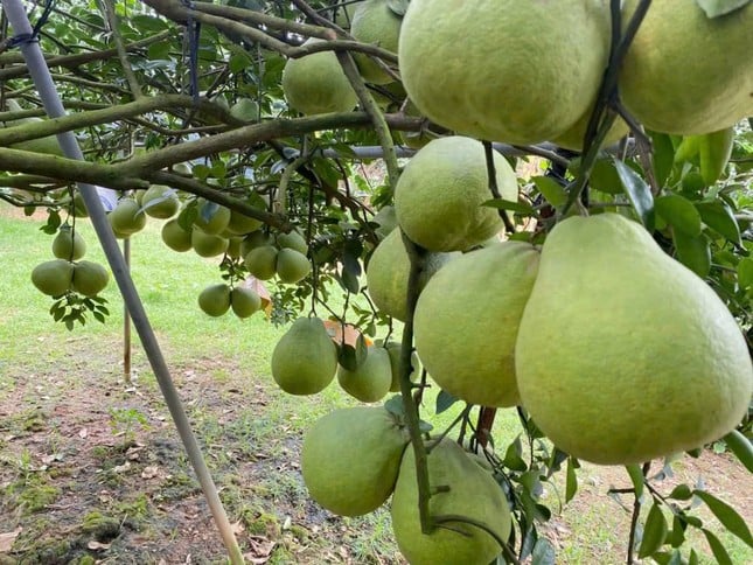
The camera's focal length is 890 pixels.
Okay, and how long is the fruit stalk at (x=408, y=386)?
The span of the fruit stalk at (x=408, y=386) along its longest direction is 0.355 m.

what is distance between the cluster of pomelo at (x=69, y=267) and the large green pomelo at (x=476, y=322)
The cluster of pomelo at (x=69, y=267) and the large green pomelo at (x=476, y=322) are 2.337 m apart.

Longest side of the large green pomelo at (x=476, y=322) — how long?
The longest side of the large green pomelo at (x=476, y=322) is approximately 0.152 m.

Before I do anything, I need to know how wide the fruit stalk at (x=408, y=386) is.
A grasp on the fruit stalk at (x=408, y=386) requires a jaw opening of about 0.014 m.

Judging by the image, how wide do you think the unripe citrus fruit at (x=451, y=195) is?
The real width of the unripe citrus fruit at (x=451, y=195) is roughly 0.135 m.

